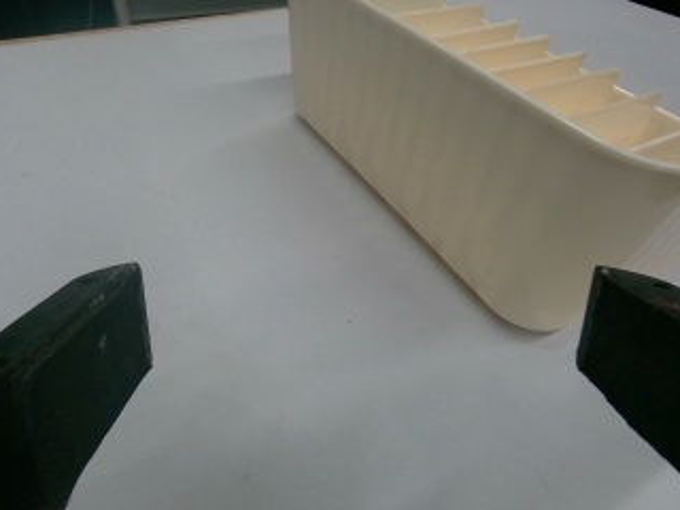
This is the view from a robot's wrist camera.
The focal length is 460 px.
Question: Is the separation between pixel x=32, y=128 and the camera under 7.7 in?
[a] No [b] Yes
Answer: [a] No

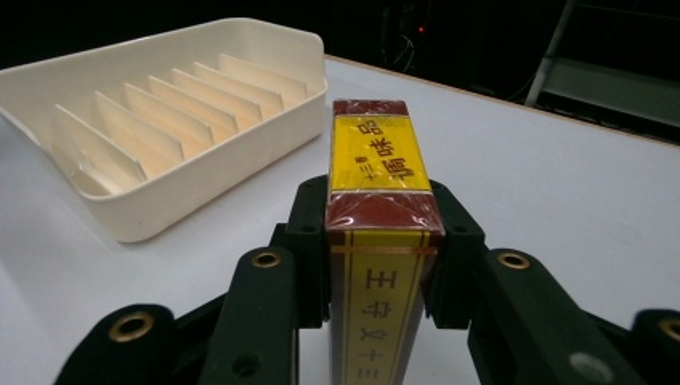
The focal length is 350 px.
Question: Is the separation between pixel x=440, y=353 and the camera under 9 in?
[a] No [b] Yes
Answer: [b] Yes

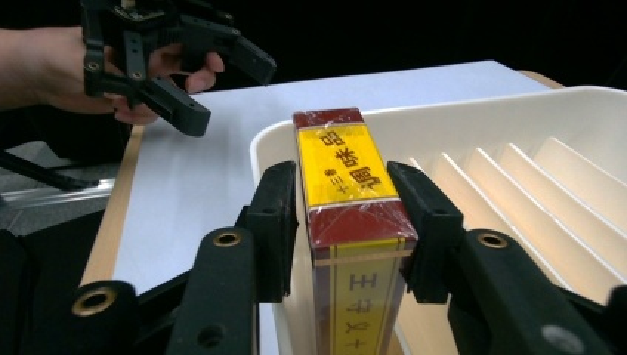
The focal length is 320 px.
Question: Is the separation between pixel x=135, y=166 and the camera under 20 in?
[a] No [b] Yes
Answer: [b] Yes

